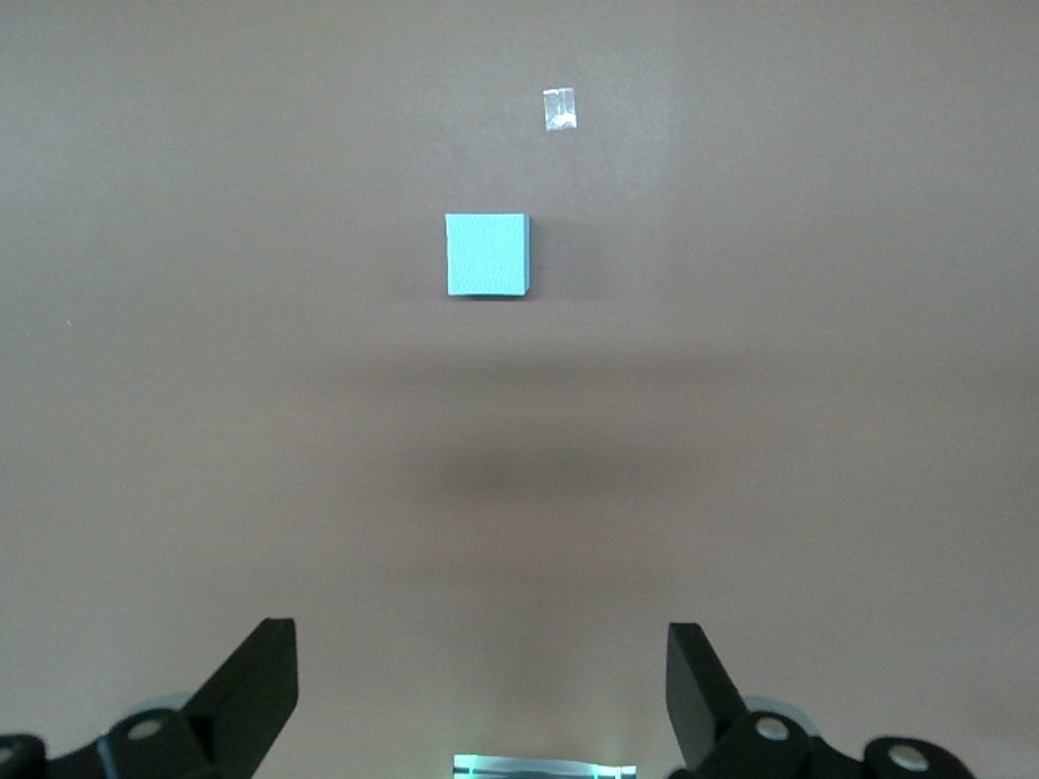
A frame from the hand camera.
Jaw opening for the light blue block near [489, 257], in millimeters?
Approx. 62 millimeters.
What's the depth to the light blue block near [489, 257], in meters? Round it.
Approx. 0.48 meters.
